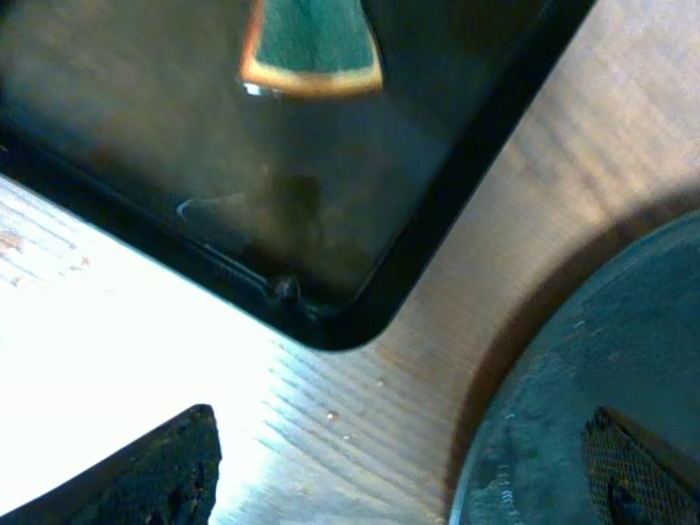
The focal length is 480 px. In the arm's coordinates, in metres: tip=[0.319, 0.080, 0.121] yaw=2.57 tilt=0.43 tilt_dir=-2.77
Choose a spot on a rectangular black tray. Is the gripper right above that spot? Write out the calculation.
Rectangular black tray: pixel (334, 327)
Spot straight below the gripper: (327, 307)
Offset right in the picture ≈ 0.002 m
Offset up in the picture ≈ -0.006 m
Picture right, in the arm's axes = (cos(yaw), sin(yaw)) = (cos(2.57), sin(2.57)) = (-0.841, 0.541)
Picture up, in the arm's axes = (-sin(yaw), cos(yaw)) = (-0.541, -0.841)
Move = offset right × picture right + offset up × picture up = 0.002 × (-0.841, 0.541) + (-0.006) × (-0.541, -0.841) = (0.002, 0.006) m
Target = tip + move = (0.319, 0.080) + (0.002, 0.006) = (0.321, 0.086) m
Distance to move = √(0.002² + 0.006²) = 0.006 m
Lined up (within 0.02 m)? 0.006 < 0.02, so yes
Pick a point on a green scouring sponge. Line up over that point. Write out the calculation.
Green scouring sponge: pixel (308, 50)
Spot straight below the gripper: (327, 307)
Offset right in the picture ≈ -0.010 m
Offset up in the picture ≈ 0.103 m
Picture right, in the arm's axes = (cos(yaw), sin(yaw)) = (cos(2.57), sin(2.57)) = (-0.841, 0.541)
Picture up, in the arm's axes = (-sin(yaw), cos(yaw)) = (-0.541, -0.841)
Move = offset right × picture right + offset up × picture up = -0.010 × (-0.841, 0.541) + 0.103 × (-0.541, -0.841) = (-0.047, -0.092) m
Target = tip + move = (0.319, 0.080) + (-0.047, -0.092) = (0.272, -0.012) m
Distance to move = √((-0.047)² + (-0.092)²) = 0.103 m
Lined up already (within 0.02 m)? 0.103 ≥ 0.02, so no
